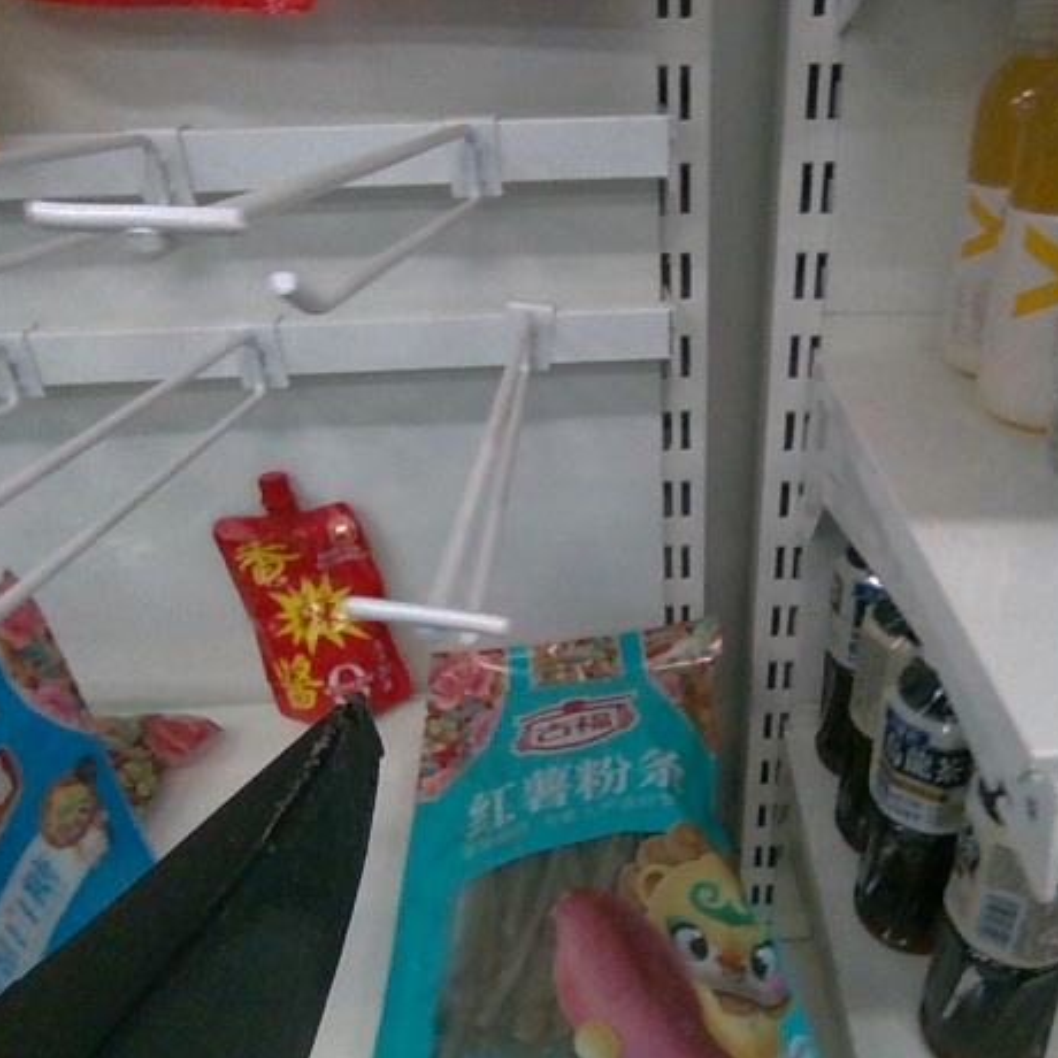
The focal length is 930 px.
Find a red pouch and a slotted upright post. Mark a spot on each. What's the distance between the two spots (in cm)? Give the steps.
Red pouch: at (307, 615), depth ≈ 59.6 cm
Slotted upright post: at (787, 419), depth ≈ 58.5 cm
Gap across the image ≈ 33.2 cm
Depth gap = 59.6 − 58.5 = 1.1 cm
Total distance = √(gap across the image² + depth gap²) = √(33.2² + 1.1²) = 33.2 cm
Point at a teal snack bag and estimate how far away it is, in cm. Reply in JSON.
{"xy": [583, 882], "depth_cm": 46.0}
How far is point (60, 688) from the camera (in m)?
0.397
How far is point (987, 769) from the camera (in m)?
0.289
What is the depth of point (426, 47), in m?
0.447
